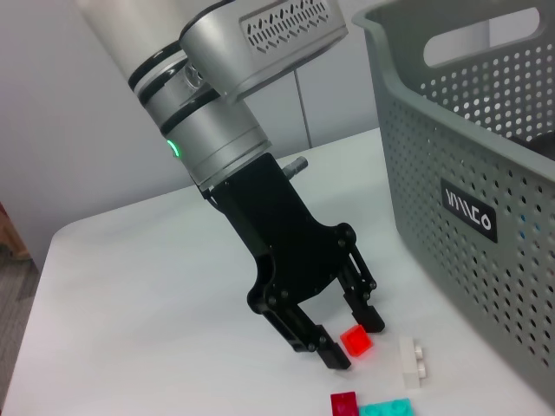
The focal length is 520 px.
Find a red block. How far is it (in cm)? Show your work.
Pixel: (355, 341)
Edge pixels: (349, 330), (364, 352)
Size in pixels = √((364 − 349)² + (352 − 330)²) = 27 px
True size ≈ 1.8 cm
Distance = focal length × true size / size in pixels = 520 × 1.8 / 27 = 34.7 cm
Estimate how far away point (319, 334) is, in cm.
34.2
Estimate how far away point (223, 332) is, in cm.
42.5
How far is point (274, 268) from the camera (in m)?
0.32
